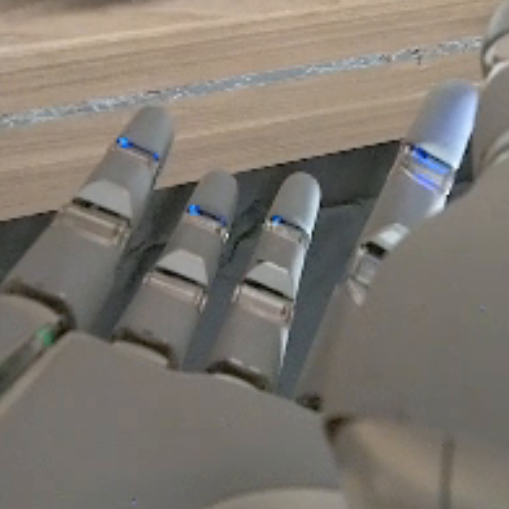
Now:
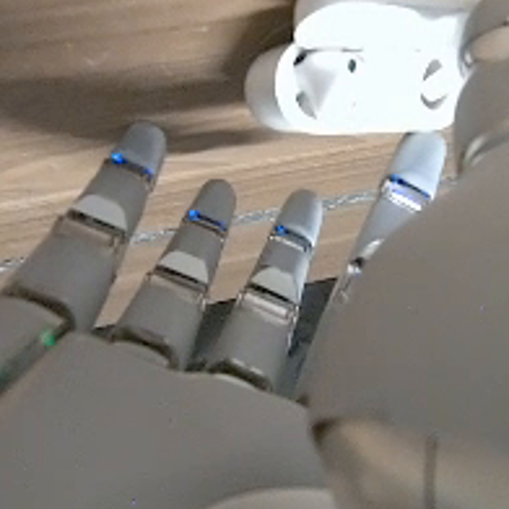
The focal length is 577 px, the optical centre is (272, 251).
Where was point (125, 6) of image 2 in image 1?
out of view
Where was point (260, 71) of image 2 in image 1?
out of view
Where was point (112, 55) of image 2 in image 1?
out of view
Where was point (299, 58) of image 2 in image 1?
out of view
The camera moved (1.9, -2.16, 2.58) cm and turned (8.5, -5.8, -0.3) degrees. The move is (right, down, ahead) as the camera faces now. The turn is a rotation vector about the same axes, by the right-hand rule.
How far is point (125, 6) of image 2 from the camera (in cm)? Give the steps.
In image 1: out of view, so can't triangulate
Depth by eye ≈ 12.7 cm
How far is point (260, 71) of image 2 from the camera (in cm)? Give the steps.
In image 1: out of view, so can't triangulate
Depth by eye ≈ 14.4 cm
